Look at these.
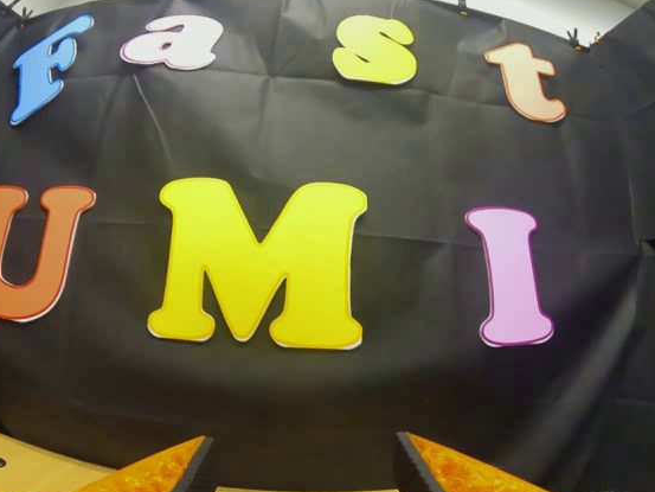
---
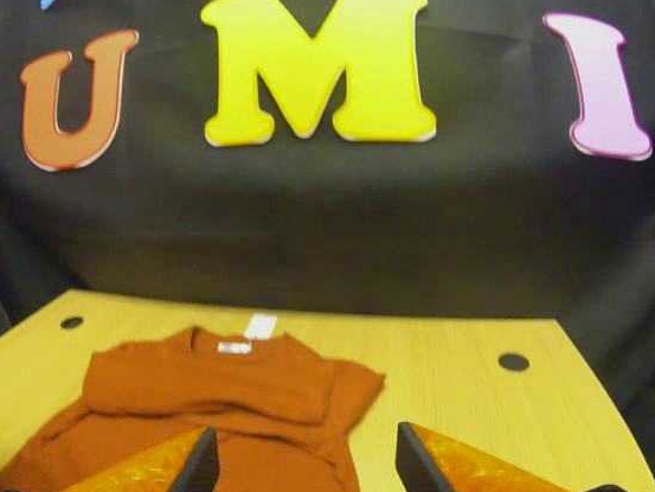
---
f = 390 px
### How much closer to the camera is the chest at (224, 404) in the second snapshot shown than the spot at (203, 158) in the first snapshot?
20.6cm

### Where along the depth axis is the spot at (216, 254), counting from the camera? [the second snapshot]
68.7cm

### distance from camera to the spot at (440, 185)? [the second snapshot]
57.0cm

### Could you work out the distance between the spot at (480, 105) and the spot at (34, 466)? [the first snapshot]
128.7cm

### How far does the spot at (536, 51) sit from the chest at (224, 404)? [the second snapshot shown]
76.2cm

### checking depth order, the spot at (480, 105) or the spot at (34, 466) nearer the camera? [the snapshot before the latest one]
the spot at (34, 466)

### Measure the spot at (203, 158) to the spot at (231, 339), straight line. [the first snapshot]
36.9cm

